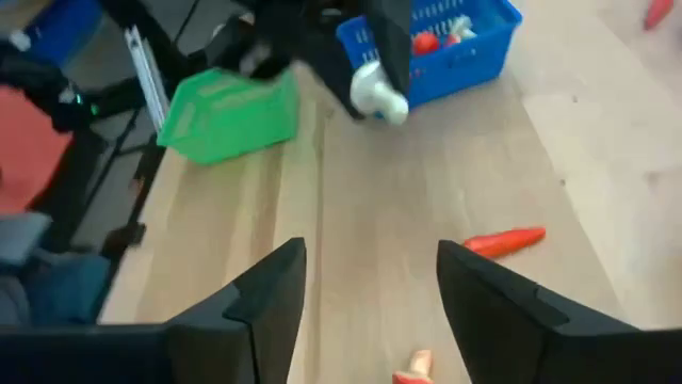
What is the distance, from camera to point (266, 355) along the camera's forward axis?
68mm

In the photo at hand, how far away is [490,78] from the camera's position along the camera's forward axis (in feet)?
1.06

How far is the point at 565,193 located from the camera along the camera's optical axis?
24.1 cm

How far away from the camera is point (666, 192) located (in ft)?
0.72

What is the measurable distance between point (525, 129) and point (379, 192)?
0.13 metres

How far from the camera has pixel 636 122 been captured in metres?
0.25

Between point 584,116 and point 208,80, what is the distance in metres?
0.40

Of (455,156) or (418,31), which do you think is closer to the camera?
(455,156)

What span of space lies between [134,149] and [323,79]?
7.879 ft

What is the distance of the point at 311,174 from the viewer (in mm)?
340

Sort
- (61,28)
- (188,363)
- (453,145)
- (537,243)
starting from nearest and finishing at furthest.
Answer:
(188,363) → (537,243) → (453,145) → (61,28)

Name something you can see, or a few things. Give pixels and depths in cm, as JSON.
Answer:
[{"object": "orange carrot", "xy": [503, 242], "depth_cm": 22.8}]

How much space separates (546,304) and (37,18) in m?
3.98

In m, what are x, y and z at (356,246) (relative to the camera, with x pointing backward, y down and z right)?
(-0.277, 0.042, 0.012)

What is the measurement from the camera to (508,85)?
1.035 feet

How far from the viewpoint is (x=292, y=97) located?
379 mm

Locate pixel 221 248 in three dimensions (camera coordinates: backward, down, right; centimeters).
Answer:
(-32.7, 5.1, -11.4)

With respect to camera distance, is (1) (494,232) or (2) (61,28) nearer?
(1) (494,232)
